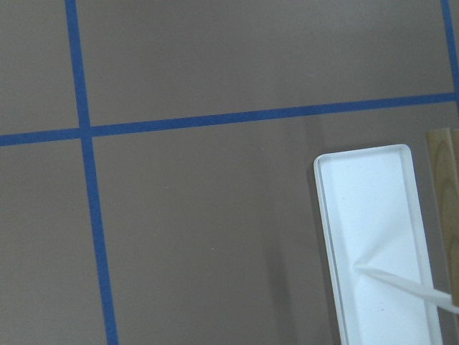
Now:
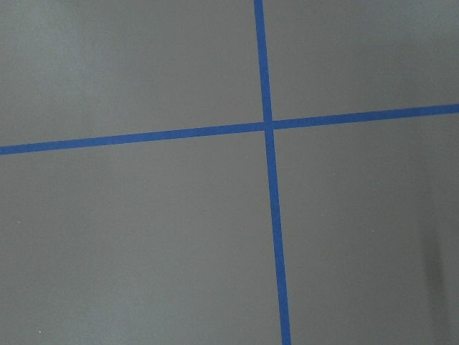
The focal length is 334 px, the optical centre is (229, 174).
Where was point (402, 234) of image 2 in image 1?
[244, 250]
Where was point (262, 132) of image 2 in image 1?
[79, 140]
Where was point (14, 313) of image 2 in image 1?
out of view
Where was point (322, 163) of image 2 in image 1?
[153, 175]
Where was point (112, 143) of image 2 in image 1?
out of view
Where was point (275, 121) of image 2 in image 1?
[93, 127]
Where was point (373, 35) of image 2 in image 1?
[206, 30]
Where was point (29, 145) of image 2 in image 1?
out of view
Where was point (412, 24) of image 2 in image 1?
[248, 20]
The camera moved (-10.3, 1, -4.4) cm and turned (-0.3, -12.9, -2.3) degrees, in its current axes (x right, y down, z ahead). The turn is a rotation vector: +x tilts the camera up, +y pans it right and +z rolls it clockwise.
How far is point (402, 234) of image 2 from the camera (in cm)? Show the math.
Match in image 1: (244, 250)
Lens distortion: small
Without the rotation = (244, 250) rotated by (0.3, 12.9, 2.3) degrees = (318, 253)
Parallax in x = 318 - 402 = -84 px
Pixels from centre = 318 - 229 = 89 px
Depth = (focal length * move right - pixels from centre * move ahead) / parallax = (334 * (-10.3) - 89 * (-4.4)) / (-84) = (-3440.2 - (-391.6)) / (-84) = -3048.6 / (-84) = 36.3 cm
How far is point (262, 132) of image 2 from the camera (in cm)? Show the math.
Match in image 1: (79, 140)
Lens distortion: small
Without the rotation = (79, 140) rotated by (0.3, 12.9, 2.3) degrees = (164, 137)
Parallax in x = 164 - 262 = -98 px
Pixels from centre = 164 - 229 = -65 px
Depth = (focal length * move right - pixels from centre * move ahead) / parallax = (334 * (-10.3) - (-65) * (-4.4)) / (-98) = (-3440.2 - 286) / (-98) = -3726.2 / (-98) = 38.0 cm
